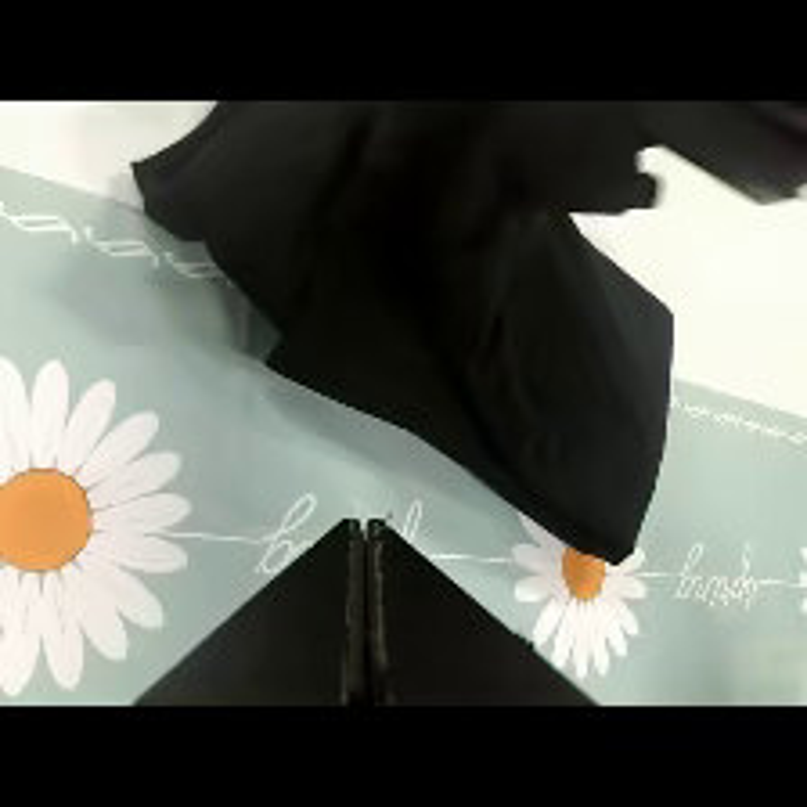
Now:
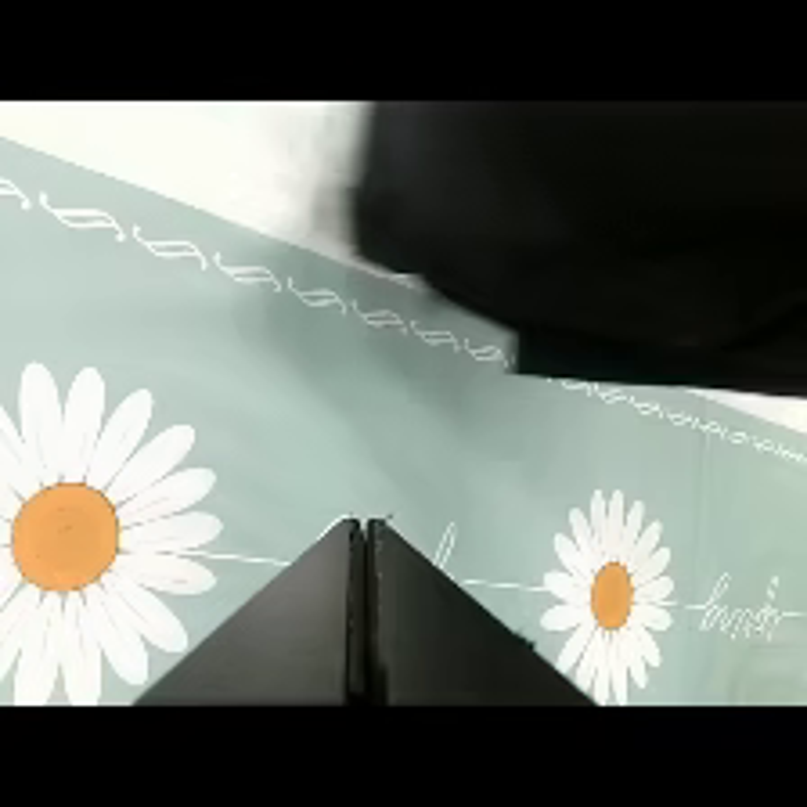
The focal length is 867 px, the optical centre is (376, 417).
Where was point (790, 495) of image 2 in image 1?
[755, 466]
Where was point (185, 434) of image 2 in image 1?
[149, 421]
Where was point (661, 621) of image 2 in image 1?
[635, 591]
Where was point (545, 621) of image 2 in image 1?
[518, 593]
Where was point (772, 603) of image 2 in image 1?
[748, 571]
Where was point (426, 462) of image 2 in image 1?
[387, 442]
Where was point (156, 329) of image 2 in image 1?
[115, 324]
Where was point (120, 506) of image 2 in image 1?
[91, 489]
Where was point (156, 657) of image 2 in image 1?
[134, 634]
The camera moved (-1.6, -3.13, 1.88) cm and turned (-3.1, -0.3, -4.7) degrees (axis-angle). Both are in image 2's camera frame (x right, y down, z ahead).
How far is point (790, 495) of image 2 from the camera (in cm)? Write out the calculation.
Match in image 1: (755, 466)
Lens distortion: small
With the camera's turn undone = (755, 466) rotated by (3.1, 0.3, 4.7) degrees = (756, 450)
Shift in y = 450 − 495 = -45 px
Pixels from centre = 450 − 417 = 33 px
Depth = (focal length × move down − pixels from centre × move ahead) / shift = (867 × (-3.13) − 33 × 1.88) / (-45) = (-2713.71 − 62.04) / (-45) = -2775.75 / (-45) = 61.7 cm
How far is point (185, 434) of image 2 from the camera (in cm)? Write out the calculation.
Match in image 1: (149, 421)
Lens distortion: small
With the camera's turn undone = (149, 421) rotated by (3.1, 0.3, 4.7) degrees = (156, 356)
Shift in y = 356 − 434 = -78 px
Pixels from centre = 356 − 417 = -61 px
Depth = (focal length × move down − pixels from centre × move ahead) / shift = (867 × (-3.13) − (-61) × 1.88) / (-78) = (-2713.71 − (-114.68)) / (-78) = -2599.03 / (-78) = 33.3 cm
